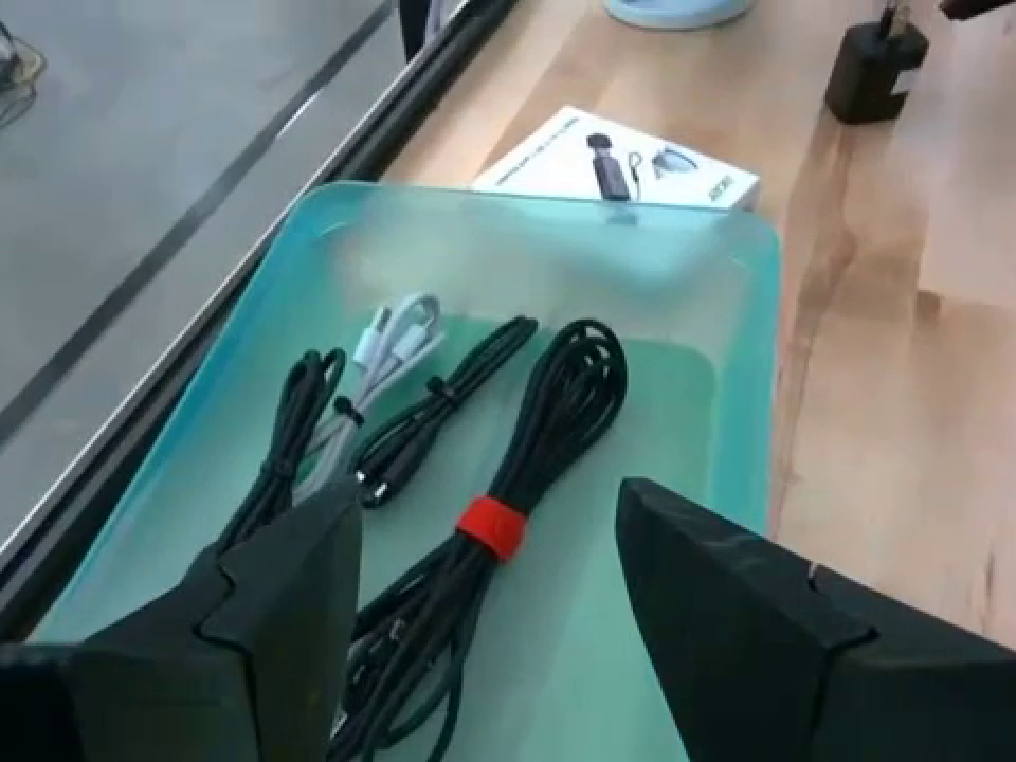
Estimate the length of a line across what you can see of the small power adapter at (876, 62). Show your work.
Real span ≈ 3.9 cm
Edge pixels: (841, 46), (912, 78)
Span in pixels = √((912 - 841)² + (78 - 46)²) = 78 px
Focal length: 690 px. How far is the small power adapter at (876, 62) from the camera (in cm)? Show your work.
Distance = focal length × real span / span in pixels = 690 × 3.9 / 78 = 34.5 cm
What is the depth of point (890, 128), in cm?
36.5
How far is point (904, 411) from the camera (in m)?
0.27
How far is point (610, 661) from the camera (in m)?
0.23
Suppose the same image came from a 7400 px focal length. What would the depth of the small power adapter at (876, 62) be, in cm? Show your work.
Distance = focal length × real span / span in pixels = 7400 × 3.9 / 78 = 370.0 cm
